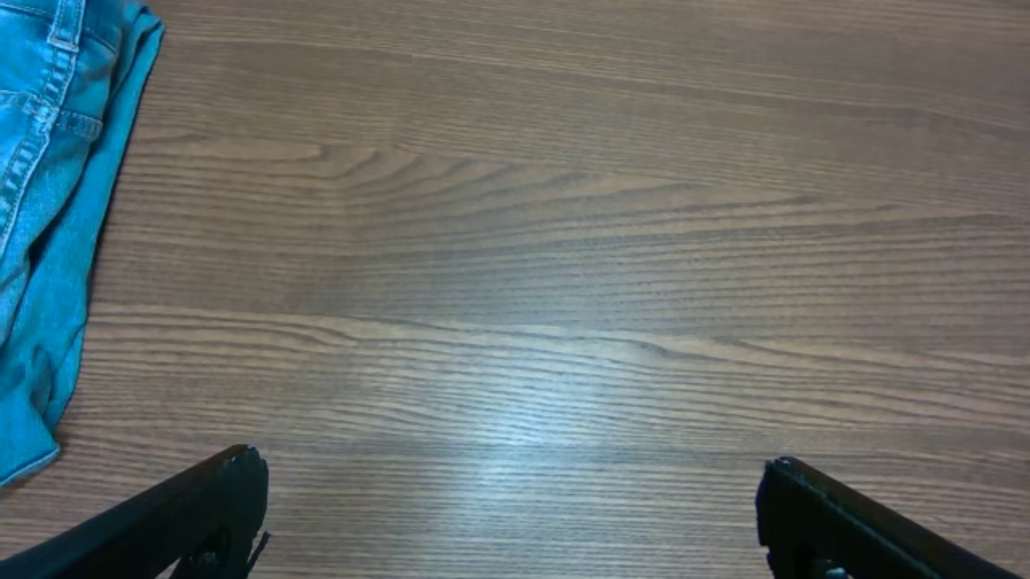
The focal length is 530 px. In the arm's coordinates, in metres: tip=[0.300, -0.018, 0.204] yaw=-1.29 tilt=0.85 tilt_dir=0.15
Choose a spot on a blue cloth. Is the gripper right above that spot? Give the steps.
Blue cloth: at (81, 45)
Where the gripper would land: (456, 491)
Gap right in the picture ~ -0.227 m
Gap up in the picture ~ 0.232 m
Picture right, in the arm's axes = (cos(yaw), sin(yaw)) = (cos(-1.29), sin(-1.29)) = (0.277, -0.961)
Picture up, in the arm's axes = (-sin(yaw), cos(yaw)) = (0.961, 0.277)
Move = gap right * picture right + gap up * picture up = -0.227 * (0.277, -0.961) + 0.232 * (0.961, 0.277) = (0.160, 0.282) m
Target = tip + move = (0.300, -0.018) + (0.160, 0.282) = (0.460, 0.264) m
Length of the move = sqrt(0.160**2 + 0.282**2) = 0.324 m
Lined up (within 0.02 m)? 0.324 >= 0.02, so no
